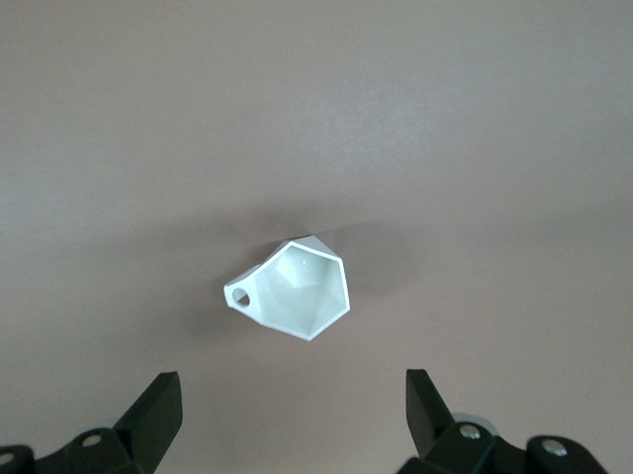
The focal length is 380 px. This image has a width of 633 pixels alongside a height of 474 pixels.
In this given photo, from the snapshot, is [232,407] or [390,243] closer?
[390,243]

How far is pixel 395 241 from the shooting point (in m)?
0.41

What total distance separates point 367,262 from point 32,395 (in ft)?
1.37

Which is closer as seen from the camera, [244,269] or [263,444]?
[244,269]

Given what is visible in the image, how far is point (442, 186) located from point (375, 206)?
0.07 metres

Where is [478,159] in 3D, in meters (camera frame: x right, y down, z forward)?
(0.165, -0.082, 0.394)

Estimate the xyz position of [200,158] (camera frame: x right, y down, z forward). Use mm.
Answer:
(-122, -83, 394)

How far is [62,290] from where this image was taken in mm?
419

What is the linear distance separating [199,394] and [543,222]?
0.43 metres

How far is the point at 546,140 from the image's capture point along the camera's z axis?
15.37 inches

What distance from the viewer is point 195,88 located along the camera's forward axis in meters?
0.38

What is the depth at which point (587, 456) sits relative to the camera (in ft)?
0.31

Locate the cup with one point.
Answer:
(297,289)

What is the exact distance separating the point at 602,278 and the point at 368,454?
33.4cm

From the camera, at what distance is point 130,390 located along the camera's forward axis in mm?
440

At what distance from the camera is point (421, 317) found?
42.5 cm

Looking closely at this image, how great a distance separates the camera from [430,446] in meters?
0.11

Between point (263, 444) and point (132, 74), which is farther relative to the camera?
point (263, 444)
